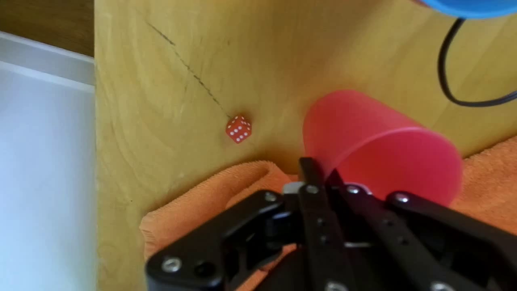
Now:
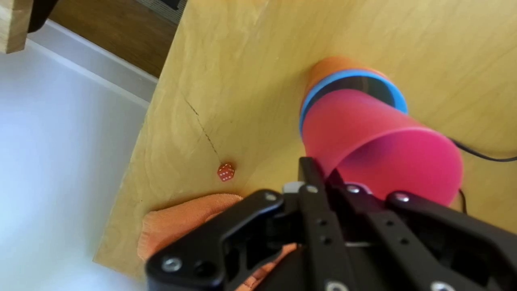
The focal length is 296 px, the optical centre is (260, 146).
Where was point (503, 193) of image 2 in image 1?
out of view
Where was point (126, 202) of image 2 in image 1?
[111, 207]
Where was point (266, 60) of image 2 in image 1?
out of view
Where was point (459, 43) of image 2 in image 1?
out of view
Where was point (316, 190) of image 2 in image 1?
on the gripper
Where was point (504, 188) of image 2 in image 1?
out of view
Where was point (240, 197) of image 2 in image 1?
[268, 164]
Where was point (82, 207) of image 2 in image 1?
[75, 227]
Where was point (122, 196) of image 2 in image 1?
[103, 200]
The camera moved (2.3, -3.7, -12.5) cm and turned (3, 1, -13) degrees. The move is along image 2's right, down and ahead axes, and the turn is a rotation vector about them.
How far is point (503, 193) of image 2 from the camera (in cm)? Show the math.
Same point in image 1: out of view, so can't triangulate
Depth by eye ~ 35.1 cm
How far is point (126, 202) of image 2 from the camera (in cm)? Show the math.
Same point in image 1: (111, 207)
Lens distortion: small
Corrected for the turn = (111, 207) rotated by (-3, -1, 13) degrees = (91, 187)
Disparity in x = 91 - 126 = -35 px
Pixels from centre = 91 - 260 = -169 px
Depth = (focal length * move right - pixels from centre * move ahead) / disparity = (296 * 2.3 - (-169) * (-12.5)) / (-35) = (680.8 - 2112.5) / (-35) = -1431.7 / (-35) = 40.9 cm
